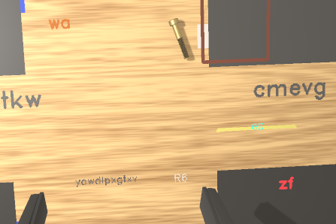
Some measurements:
In the camera picture, the jaws need to travel toward the bolt by going up.
The fingertips would draw even with the bolt after a forward move of 14.2 centimeters.
The off-center distance of the bolt from the gripper centerline is 4.7 centimeters right.
